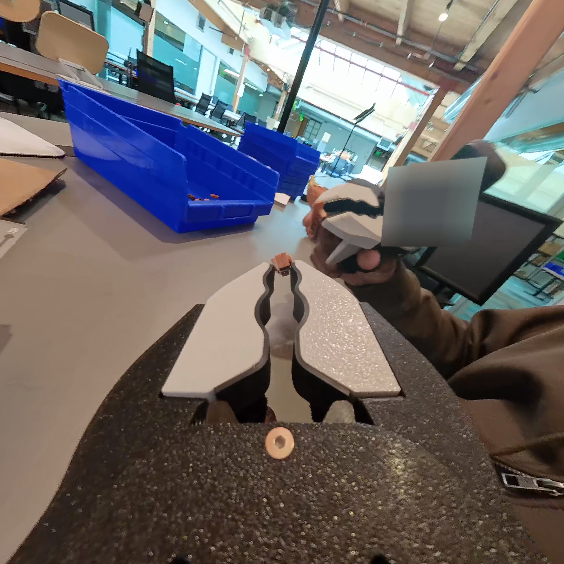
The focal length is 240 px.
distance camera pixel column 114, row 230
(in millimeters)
279 mm
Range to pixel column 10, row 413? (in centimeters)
12.2 cm
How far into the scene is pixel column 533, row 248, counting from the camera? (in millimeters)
698 mm
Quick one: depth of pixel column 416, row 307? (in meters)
0.364 m
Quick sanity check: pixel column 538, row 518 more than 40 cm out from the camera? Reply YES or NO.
NO
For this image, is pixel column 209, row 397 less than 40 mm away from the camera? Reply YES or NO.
NO
